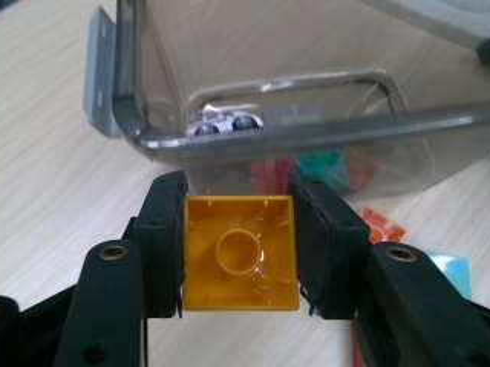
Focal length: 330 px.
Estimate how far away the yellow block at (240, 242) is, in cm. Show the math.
Real size ~ 3.1 cm
Edges: (240, 196), (240, 309)
Size in the image = 309 - 196 = 113 px
Depth = focal length * real size / size in the image = 330 * 3.1 / 113 = 9.1 cm
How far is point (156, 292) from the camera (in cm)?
8.0
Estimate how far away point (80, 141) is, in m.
0.299
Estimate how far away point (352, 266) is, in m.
0.077
